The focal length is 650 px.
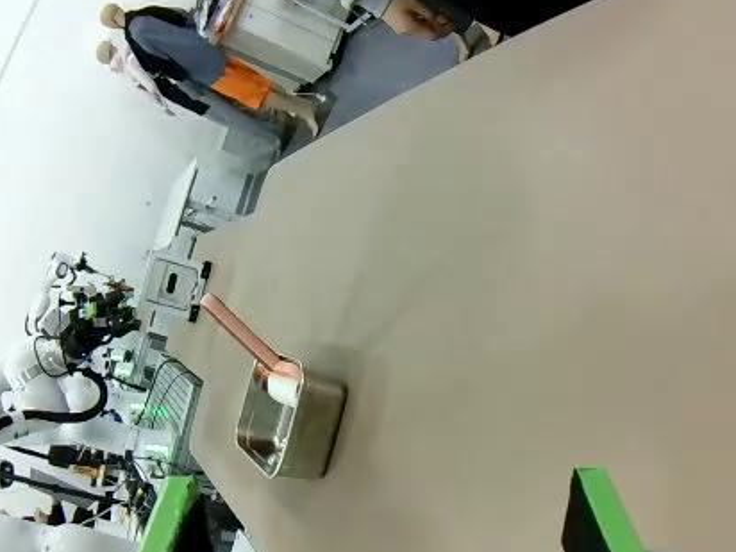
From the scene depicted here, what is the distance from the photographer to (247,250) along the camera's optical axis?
4.122 feet

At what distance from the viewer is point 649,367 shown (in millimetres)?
341

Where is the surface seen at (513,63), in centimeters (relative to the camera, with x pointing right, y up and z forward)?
(13.5, 20.2, 58.0)

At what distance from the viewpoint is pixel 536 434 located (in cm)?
40.4

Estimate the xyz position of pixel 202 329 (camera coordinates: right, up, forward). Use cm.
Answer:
(-62.0, -19.6, 237.5)

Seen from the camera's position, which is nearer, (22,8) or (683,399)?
(683,399)

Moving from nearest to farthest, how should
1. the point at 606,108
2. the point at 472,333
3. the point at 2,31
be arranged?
the point at 606,108 → the point at 472,333 → the point at 2,31

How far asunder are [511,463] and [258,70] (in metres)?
4.508

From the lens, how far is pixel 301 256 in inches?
37.19

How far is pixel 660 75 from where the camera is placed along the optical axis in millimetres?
401

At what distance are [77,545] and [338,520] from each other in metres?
0.584

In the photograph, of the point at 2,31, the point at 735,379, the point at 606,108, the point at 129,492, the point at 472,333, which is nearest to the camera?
the point at 735,379

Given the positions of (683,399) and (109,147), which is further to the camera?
(109,147)

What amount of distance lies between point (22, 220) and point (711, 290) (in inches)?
209.19

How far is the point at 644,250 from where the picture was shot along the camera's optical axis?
372 mm

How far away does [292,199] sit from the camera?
1087 millimetres

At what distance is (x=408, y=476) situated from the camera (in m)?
0.521

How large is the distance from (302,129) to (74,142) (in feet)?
6.273

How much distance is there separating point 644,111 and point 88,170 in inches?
206.50

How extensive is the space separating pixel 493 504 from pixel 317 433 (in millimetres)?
266

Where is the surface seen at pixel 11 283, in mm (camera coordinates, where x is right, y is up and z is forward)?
(-2852, -20, 4658)

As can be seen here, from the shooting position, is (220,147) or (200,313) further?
(220,147)

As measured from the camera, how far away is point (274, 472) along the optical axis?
0.638 meters
